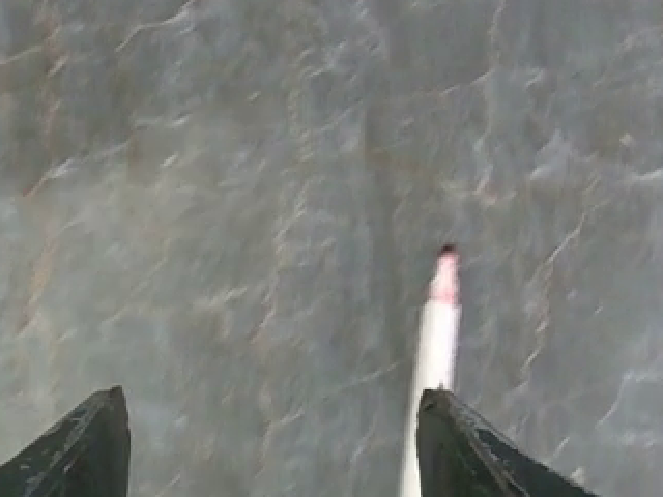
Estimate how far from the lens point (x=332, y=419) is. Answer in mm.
approximately 217 millimeters
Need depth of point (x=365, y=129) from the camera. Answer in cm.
approximately 22.6 centimeters
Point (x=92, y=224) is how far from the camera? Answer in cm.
approximately 20.9 centimeters
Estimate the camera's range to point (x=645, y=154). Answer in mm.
approximately 243 millimeters
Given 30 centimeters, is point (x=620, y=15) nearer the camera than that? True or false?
true
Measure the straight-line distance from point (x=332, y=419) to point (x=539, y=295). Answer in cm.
approximately 6.2 centimeters
